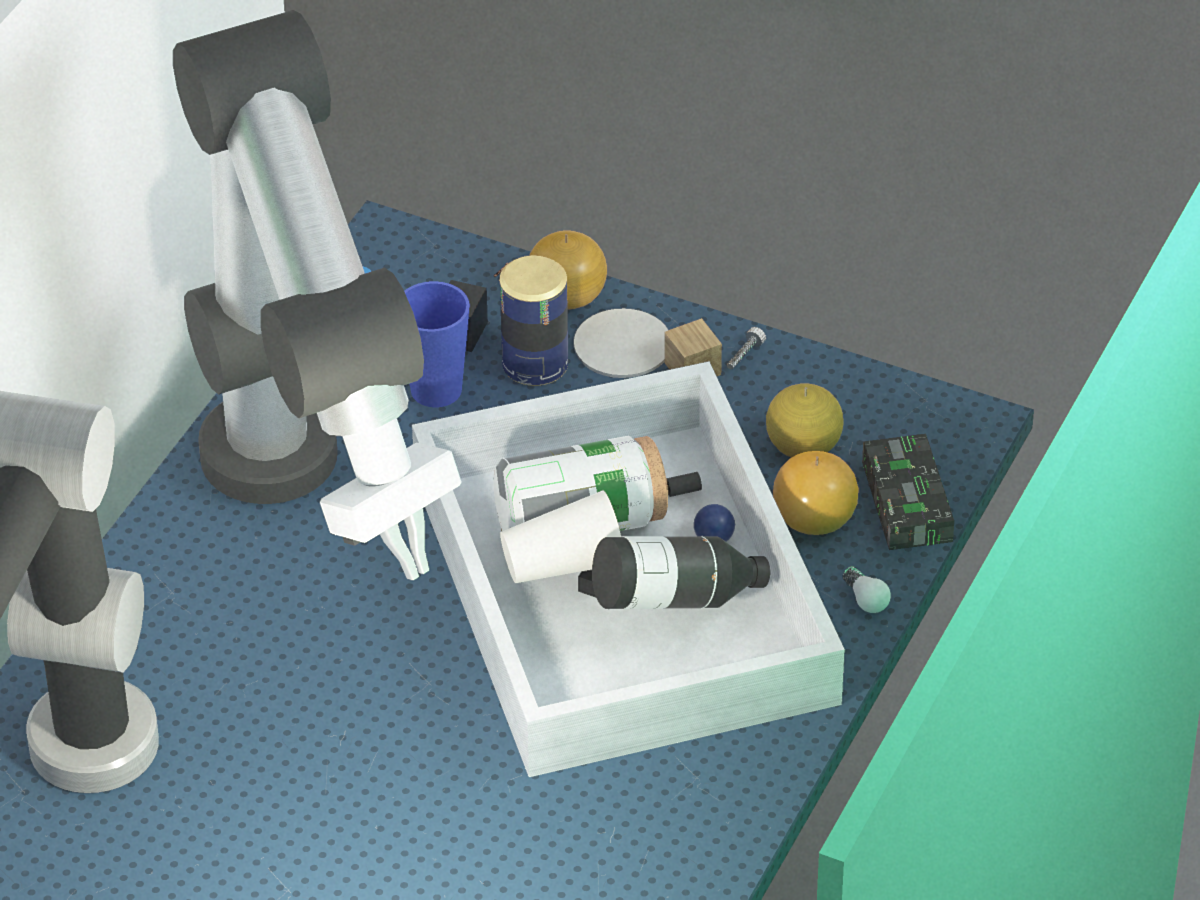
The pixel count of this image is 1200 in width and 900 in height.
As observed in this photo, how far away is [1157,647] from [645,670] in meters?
0.503

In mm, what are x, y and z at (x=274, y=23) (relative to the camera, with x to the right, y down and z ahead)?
(-287, -376, 3665)

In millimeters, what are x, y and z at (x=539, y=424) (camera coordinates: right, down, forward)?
(-59, -25, 4023)

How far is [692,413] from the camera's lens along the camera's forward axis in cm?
407.5

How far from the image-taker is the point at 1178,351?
362.8 cm

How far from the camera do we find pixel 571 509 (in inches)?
152.25

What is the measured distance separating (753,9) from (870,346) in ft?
2.361

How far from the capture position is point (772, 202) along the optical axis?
5.641m

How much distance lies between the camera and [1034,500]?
3318 millimetres

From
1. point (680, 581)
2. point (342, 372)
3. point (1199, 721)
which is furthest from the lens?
point (1199, 721)

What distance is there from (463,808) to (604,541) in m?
0.284

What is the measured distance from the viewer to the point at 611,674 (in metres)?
3.856

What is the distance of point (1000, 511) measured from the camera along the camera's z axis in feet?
17.116

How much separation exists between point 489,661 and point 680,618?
0.191m

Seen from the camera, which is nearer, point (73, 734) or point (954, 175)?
point (73, 734)

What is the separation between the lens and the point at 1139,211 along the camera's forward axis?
18.447 ft

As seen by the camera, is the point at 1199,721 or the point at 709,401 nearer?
the point at 709,401
